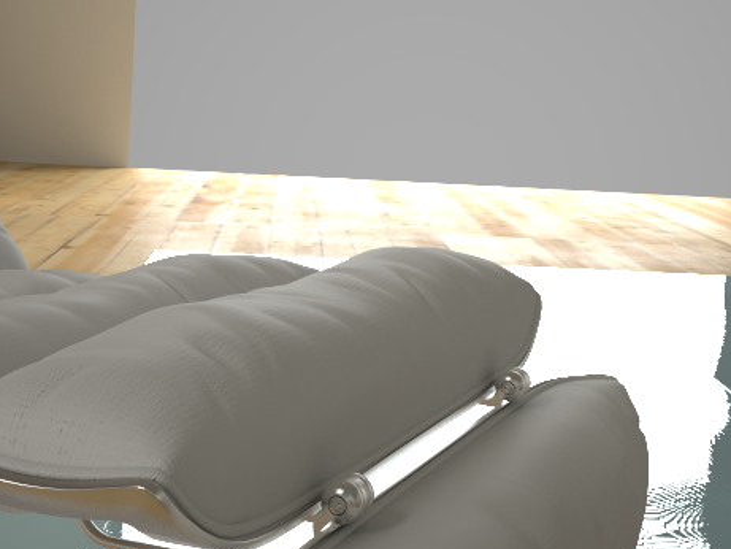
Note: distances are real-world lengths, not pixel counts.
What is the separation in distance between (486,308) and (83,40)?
18.2ft

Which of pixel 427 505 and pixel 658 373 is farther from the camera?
pixel 658 373

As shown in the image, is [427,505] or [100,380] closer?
[100,380]

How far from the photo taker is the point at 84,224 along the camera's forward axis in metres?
4.21

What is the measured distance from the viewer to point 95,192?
5146 mm

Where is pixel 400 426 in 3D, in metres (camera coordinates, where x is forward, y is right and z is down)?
(0.79, 0.02, 0.08)

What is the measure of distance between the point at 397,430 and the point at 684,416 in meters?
1.51

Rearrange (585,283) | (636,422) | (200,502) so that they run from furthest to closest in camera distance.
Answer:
1. (585,283)
2. (636,422)
3. (200,502)

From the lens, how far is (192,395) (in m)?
0.60

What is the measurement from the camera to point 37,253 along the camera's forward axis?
3.58 metres

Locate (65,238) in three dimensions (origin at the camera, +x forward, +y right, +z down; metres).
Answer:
(3.88, -0.81, -0.10)

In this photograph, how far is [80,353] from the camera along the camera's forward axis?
63 cm

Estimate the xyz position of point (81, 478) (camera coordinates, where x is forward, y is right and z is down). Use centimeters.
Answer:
(57, -11, 8)

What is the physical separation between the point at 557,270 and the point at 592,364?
3.97 ft

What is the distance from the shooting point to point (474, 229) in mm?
4636

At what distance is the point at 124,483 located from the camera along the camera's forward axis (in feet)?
1.82

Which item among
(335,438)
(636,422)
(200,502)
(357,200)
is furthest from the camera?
(357,200)

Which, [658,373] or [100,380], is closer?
[100,380]

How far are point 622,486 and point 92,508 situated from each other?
1.37 ft

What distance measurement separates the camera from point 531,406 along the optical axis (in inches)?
36.9

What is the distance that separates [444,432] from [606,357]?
2.24 ft

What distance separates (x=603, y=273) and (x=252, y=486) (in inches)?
126

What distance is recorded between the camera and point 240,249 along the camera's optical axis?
384cm
